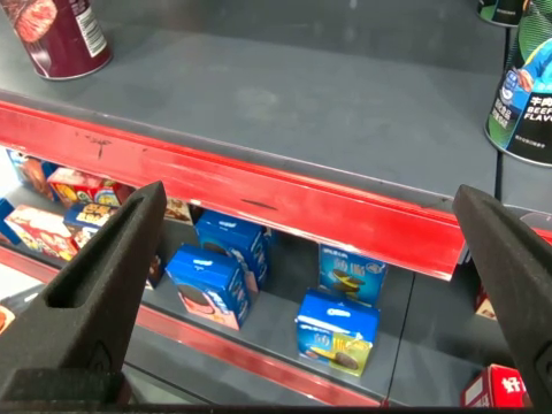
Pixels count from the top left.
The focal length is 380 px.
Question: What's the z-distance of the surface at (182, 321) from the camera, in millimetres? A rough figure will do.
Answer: 617 millimetres

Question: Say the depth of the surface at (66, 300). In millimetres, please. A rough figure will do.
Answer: 81 millimetres

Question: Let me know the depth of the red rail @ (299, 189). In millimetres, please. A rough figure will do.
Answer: 239 millimetres

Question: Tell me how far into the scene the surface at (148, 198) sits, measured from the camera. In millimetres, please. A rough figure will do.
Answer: 108 millimetres

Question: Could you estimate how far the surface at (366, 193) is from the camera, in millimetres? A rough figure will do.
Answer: 227 millimetres

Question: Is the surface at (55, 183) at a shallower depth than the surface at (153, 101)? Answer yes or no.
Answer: no

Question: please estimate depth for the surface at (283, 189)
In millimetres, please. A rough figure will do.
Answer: 243 millimetres

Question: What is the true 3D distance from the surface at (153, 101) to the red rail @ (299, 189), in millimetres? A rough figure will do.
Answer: 150 millimetres

